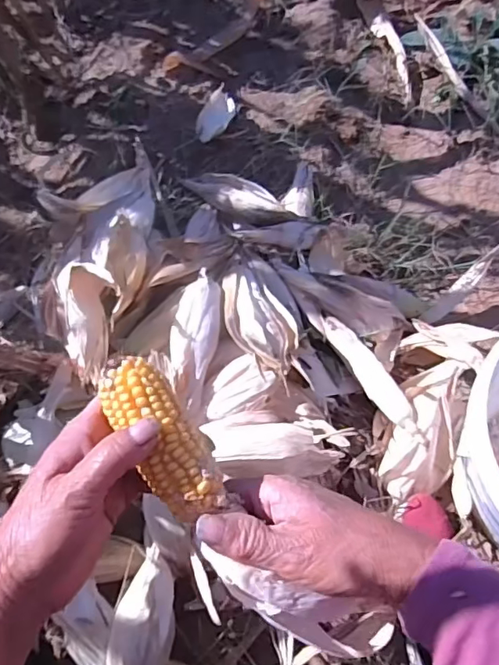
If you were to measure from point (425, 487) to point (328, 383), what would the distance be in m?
0.216

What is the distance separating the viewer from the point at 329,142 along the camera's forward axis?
1056 mm

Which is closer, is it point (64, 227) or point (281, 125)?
point (64, 227)

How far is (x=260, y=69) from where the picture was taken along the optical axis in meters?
1.223

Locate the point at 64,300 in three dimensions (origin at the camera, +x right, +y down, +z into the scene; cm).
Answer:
(-26.4, -4.5, 75.2)

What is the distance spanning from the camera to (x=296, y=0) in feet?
4.271

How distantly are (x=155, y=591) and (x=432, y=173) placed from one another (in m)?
0.952

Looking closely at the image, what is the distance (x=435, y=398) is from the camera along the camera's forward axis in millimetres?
790

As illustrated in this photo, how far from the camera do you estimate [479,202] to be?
104.5 centimetres

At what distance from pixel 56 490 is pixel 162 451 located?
5.7cm

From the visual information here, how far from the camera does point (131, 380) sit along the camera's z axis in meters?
0.296

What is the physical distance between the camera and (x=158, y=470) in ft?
0.958

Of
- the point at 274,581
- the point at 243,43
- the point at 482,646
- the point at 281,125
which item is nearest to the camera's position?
the point at 482,646

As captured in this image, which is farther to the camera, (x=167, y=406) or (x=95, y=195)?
(x=95, y=195)

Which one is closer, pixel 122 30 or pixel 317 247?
pixel 317 247

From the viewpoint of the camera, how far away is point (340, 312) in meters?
0.862

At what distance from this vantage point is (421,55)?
1.227 m

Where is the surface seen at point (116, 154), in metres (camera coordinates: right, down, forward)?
(-0.243, -0.326, 0.973)

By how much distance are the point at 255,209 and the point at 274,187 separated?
0.319 feet

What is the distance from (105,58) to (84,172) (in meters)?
0.335

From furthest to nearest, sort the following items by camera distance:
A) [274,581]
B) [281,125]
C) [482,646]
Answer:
[281,125] → [274,581] → [482,646]

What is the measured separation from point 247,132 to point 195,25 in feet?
1.084

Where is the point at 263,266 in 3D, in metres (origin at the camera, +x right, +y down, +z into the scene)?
(0.024, -0.114, 0.901)
